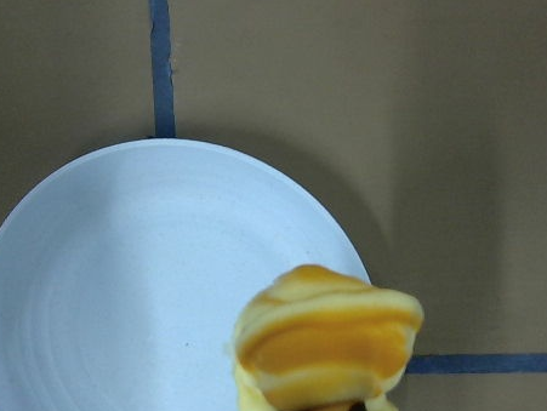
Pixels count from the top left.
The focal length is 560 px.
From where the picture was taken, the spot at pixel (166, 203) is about 28.6cm away.
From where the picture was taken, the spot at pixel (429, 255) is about 28.0cm away.
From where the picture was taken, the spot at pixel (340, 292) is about 14.6cm away.
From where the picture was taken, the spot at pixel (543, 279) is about 27.7cm away.
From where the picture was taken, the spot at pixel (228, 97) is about 28.1cm away.
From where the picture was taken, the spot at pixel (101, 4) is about 28.1cm away.
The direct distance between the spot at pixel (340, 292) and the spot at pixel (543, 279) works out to 17.5cm.
